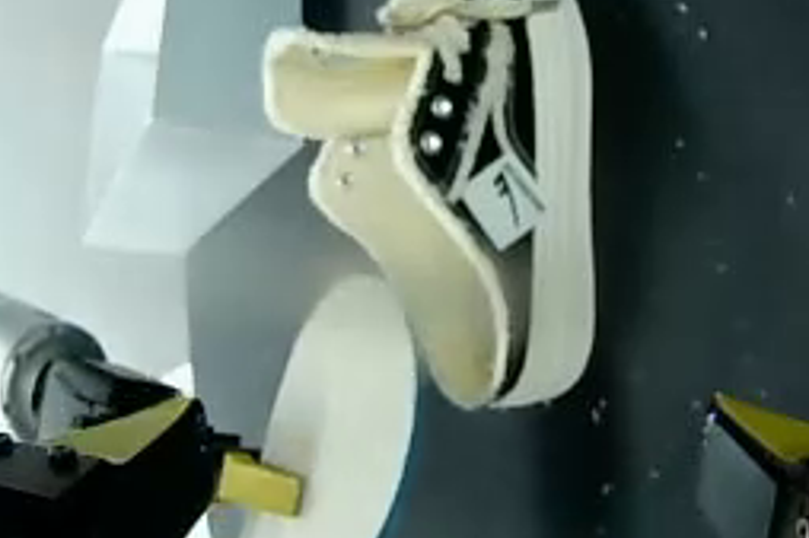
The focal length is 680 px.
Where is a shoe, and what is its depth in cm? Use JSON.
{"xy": [444, 119], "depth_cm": 29.4}
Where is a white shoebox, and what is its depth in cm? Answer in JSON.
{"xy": [183, 144], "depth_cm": 55.1}
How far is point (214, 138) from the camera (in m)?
0.551
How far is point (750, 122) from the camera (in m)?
0.262
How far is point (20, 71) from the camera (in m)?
1.525
